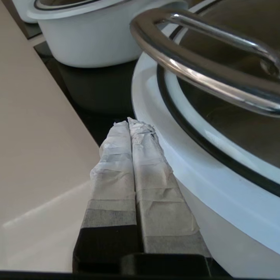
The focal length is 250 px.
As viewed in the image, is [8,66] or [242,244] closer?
[242,244]

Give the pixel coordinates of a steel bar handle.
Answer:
(221, 74)

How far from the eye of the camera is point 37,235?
0.254 meters

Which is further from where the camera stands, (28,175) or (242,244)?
(28,175)

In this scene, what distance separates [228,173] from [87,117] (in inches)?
11.24

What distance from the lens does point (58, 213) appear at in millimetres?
269

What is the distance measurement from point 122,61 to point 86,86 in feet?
0.260

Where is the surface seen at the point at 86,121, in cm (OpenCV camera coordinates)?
(-8.2, -2.9, 37.4)

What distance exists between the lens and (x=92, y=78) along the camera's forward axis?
1.506 ft

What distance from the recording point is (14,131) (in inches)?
15.37

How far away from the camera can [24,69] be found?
546 millimetres

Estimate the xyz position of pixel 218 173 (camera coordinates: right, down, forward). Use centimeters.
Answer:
(3.9, 1.7, 13.0)

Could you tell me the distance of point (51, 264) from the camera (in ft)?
0.755

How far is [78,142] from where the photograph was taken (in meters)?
0.345

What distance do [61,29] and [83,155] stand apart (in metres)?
0.240

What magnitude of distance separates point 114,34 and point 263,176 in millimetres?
361

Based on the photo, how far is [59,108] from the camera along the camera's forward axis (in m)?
0.410

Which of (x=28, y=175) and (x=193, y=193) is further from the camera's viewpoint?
(x=28, y=175)
